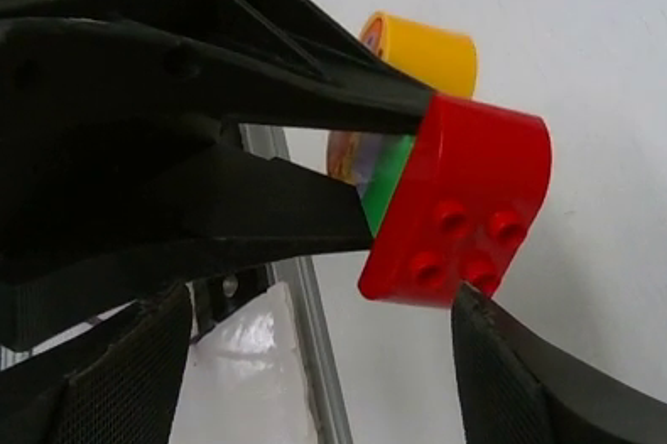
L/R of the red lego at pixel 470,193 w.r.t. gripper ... right
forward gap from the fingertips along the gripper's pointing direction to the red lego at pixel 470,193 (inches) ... 1.0
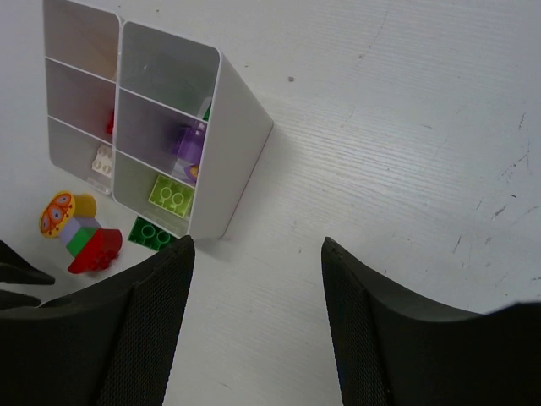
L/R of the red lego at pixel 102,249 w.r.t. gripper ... left
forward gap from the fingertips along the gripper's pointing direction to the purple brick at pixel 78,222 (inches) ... 5.6
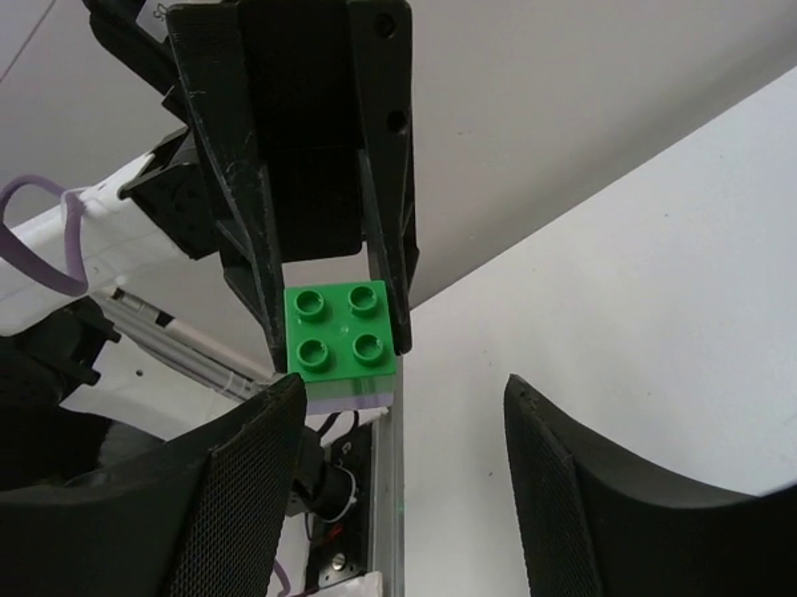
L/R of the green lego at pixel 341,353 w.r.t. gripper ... left
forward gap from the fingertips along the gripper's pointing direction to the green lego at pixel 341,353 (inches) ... 0.4
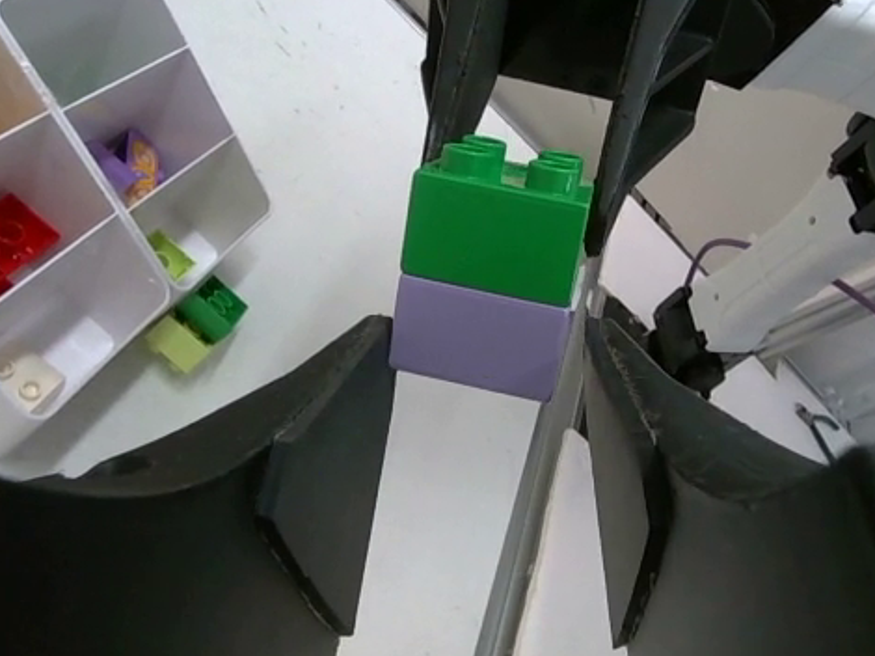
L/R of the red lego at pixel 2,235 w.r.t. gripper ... left
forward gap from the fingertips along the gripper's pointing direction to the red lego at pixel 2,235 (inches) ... 6.0
